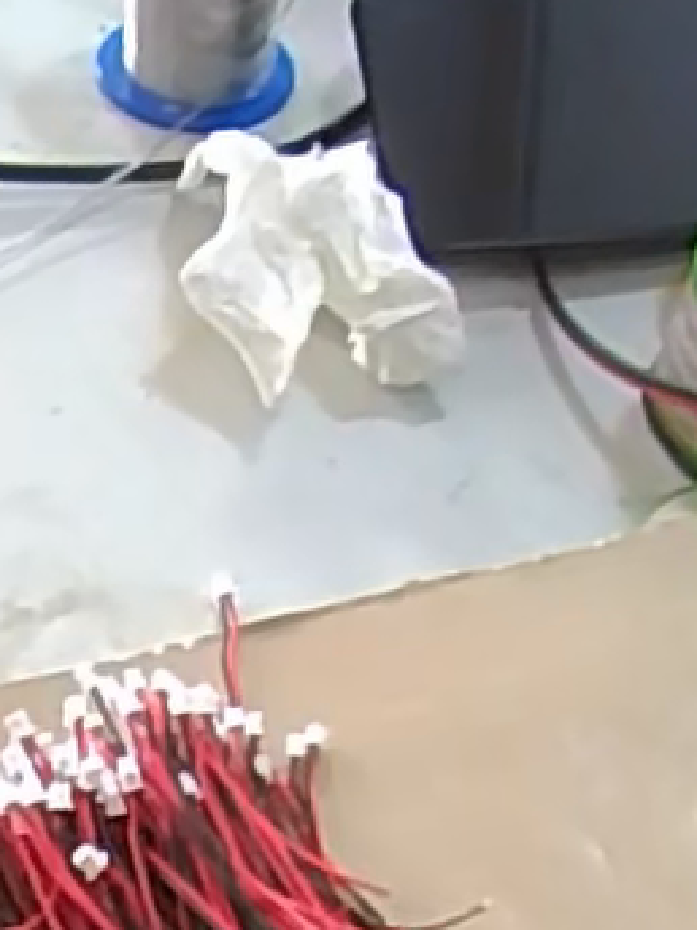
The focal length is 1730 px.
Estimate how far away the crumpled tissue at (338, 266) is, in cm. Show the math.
Opposite edges: (178, 283), (451, 284)
Actual span ≈ 6.2 cm
Apparent span = √((451 − 178)² + (284 − 283)²) = 273 px
Depth = focal length × actual span ÷ apparent span = 1730 × 6.2 ÷ 273 = 39.3 cm
